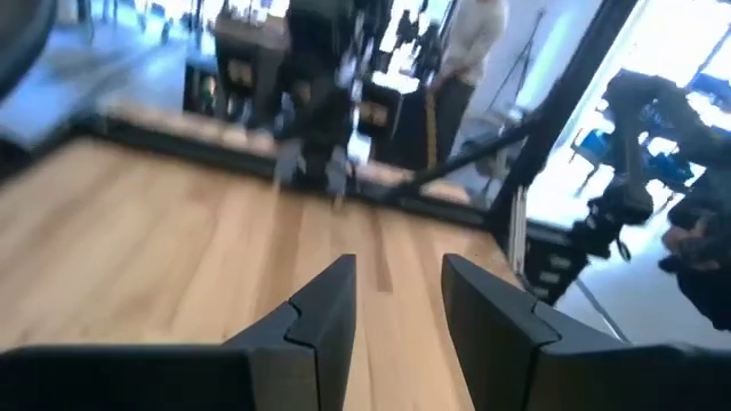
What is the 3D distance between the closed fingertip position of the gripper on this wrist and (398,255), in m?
0.458

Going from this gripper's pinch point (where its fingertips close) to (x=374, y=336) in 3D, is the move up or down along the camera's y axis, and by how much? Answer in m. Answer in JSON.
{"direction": "down", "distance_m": 0.125}

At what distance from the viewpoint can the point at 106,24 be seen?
12.237 ft

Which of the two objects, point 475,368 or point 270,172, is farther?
point 270,172

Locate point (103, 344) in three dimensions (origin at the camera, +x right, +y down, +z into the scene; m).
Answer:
(-0.231, 0.118, 0.320)

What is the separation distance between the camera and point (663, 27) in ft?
11.790

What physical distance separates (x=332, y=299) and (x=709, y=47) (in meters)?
5.199

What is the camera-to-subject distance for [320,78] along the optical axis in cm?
37.6

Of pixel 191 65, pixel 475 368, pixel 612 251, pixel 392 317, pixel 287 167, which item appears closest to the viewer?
pixel 475 368

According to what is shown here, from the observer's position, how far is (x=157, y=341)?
0.336 m

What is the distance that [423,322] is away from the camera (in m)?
0.459

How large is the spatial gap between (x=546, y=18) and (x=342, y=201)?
12.323ft

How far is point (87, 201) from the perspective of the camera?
45.9 centimetres

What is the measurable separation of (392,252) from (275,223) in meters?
0.179

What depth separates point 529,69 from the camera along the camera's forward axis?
364.9 centimetres

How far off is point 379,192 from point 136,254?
0.387m

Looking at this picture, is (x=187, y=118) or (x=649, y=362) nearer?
(x=649, y=362)

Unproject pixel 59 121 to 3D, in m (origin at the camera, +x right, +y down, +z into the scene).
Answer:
(-0.467, -0.133, 0.555)

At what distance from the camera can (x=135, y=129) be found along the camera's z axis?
24.19 inches

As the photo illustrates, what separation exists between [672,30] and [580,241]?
4.248 m

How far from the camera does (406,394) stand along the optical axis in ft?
1.202

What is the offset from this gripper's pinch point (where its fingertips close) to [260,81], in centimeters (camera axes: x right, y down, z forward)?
(-11.5, -14.4, 25.2)

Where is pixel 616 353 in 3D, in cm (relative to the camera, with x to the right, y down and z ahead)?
(2.9, 1.7, 4.3)

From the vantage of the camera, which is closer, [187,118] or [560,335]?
[560,335]

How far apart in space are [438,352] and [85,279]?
38.1cm

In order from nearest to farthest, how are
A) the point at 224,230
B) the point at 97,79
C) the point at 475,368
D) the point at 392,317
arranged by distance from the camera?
the point at 475,368
the point at 392,317
the point at 224,230
the point at 97,79

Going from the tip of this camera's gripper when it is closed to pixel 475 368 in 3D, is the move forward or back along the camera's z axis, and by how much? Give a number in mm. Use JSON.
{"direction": "back", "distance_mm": 27}
